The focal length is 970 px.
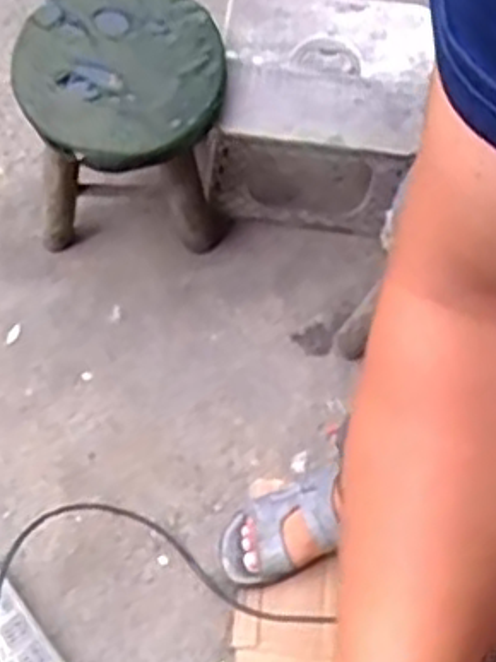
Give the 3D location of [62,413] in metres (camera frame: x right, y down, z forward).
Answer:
(-0.261, 0.116, 1.359)

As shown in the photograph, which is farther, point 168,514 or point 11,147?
point 11,147

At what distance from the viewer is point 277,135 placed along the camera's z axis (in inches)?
49.62

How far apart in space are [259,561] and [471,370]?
0.90 metres

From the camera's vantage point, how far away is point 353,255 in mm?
1435

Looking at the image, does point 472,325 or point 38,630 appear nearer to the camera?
point 472,325

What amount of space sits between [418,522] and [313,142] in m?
0.94

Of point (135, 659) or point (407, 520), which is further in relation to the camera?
point (135, 659)

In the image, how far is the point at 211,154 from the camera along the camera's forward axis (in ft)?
4.49

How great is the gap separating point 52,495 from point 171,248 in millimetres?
412

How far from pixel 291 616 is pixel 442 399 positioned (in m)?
0.88

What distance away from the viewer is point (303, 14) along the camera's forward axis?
1337 millimetres

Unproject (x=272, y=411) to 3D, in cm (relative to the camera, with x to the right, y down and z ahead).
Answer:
(3.5, 11.3, 136.4)

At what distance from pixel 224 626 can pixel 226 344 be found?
15.92 inches

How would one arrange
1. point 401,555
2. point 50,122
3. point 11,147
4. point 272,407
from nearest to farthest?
point 401,555, point 50,122, point 272,407, point 11,147

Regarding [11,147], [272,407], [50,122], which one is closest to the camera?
[50,122]

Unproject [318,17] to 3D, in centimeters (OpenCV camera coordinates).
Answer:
(9.5, -41.9, 133.5)

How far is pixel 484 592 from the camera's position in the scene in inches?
14.30

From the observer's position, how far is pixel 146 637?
48.03 inches

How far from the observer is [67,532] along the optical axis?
126.7cm

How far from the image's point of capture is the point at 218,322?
142.5 centimetres

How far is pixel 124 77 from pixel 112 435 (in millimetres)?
476

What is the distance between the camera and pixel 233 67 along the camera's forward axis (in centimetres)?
129.4
